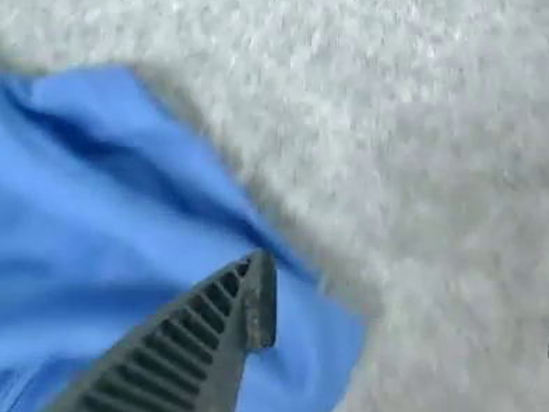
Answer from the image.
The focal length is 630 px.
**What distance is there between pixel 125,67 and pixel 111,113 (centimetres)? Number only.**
1.5

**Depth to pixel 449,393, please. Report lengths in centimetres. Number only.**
21.7

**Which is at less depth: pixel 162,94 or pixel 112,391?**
pixel 112,391

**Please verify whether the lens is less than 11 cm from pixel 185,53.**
No

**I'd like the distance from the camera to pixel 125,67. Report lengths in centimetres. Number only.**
19.5

